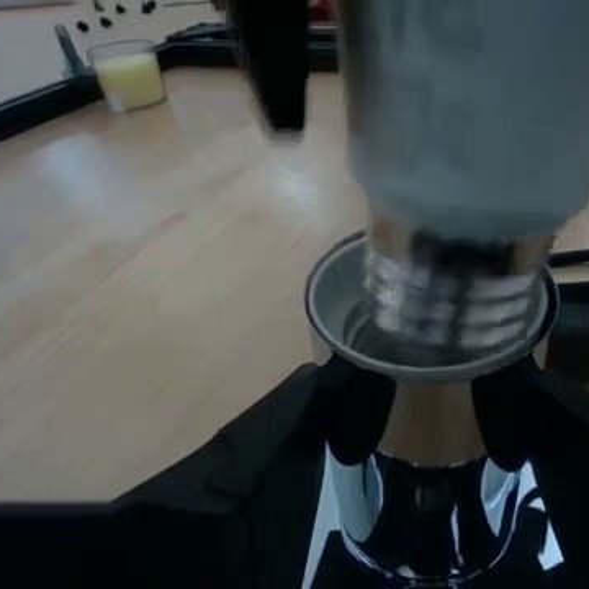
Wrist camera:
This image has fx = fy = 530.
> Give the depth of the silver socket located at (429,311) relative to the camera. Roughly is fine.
7 cm
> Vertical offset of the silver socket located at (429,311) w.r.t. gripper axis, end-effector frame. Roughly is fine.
up 3 cm
